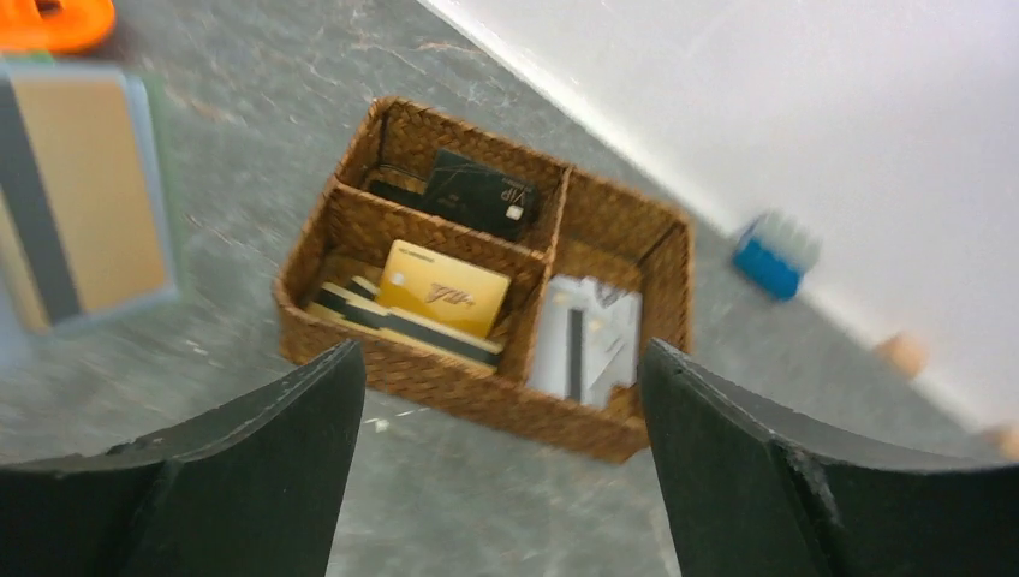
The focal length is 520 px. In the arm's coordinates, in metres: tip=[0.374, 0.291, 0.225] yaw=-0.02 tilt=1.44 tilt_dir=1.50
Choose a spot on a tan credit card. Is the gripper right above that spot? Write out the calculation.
Tan credit card: pixel (433, 285)
Spot straight below the gripper: (382, 486)
Offset right in the image ≈ 0.015 m
Offset up in the image ≈ 0.132 m
Image right, in the arm's axes = (cos(yaw), sin(yaw)) = (cos(-0.02), sin(-0.02)) = (1.000, -0.020)
Image up, in the arm's axes = (-sin(yaw), cos(yaw)) = (0.020, 1.000)
Move = offset right · image right + offset up · image up = 0.015 · (1.000, -0.020) + 0.132 · (0.020, 1.000) = (0.018, 0.132) m
New position = tip + move = (0.374, 0.291) + (0.018, 0.132) = (0.392, 0.423) m
Length of the move = √(0.018² + 0.132²) = 0.133 m
Lined up (within 0.02 m)? 0.133 ≥ 0.02, so no
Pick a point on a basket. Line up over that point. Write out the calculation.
Basket: pixel (606, 235)
Spot straight below the gripper: (382, 486)
Offset right in the image ≈ 0.164 m
Offset up in the image ≈ 0.215 m
Image right, in the arm's axes = (cos(yaw), sin(yaw)) = (cos(-0.02), sin(-0.02)) = (1.000, -0.020)
Image up, in the arm's axes = (-sin(yaw), cos(yaw)) = (0.020, 1.000)
Move = offset right · image right + offset up · image up = 0.164 · (1.000, -0.020) + 0.215 · (0.020, 1.000) = (0.168, 0.212) m
New position = tip + move = (0.374, 0.291) + (0.168, 0.212) = (0.542, 0.503) m
Length of the move = √(0.168² + 0.212²) = 0.270 m
Lined up before moving (within 0.02 m)? 0.270 ≥ 0.02, so no
